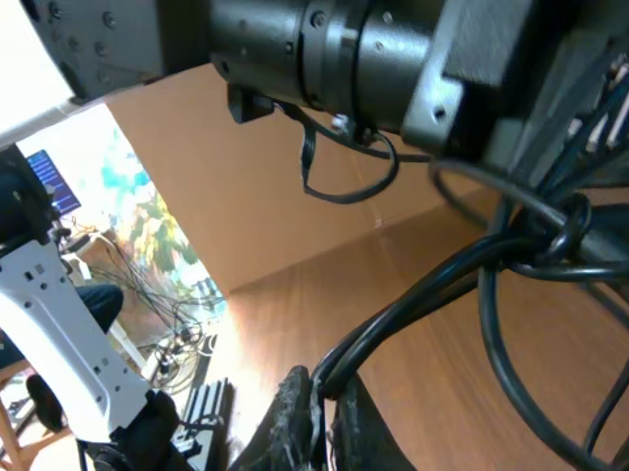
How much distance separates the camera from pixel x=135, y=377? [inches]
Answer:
About 17 in.
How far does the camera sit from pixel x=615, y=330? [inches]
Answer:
Looks like 19 in.
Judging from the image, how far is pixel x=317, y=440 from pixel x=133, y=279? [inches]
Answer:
~106 in
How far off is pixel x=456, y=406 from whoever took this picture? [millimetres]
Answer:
Its depth is about 475 mm.
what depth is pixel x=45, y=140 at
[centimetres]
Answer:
I'd estimate 230 cm.
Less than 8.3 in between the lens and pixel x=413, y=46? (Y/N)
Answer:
Y
